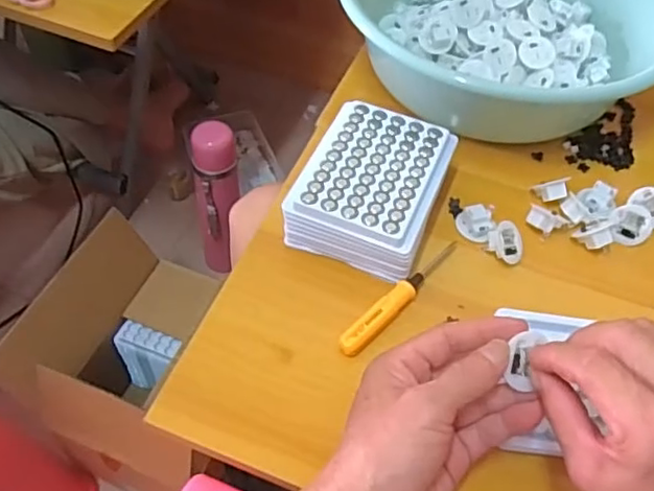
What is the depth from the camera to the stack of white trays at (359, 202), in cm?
50.2
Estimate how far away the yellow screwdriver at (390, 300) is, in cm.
47.0
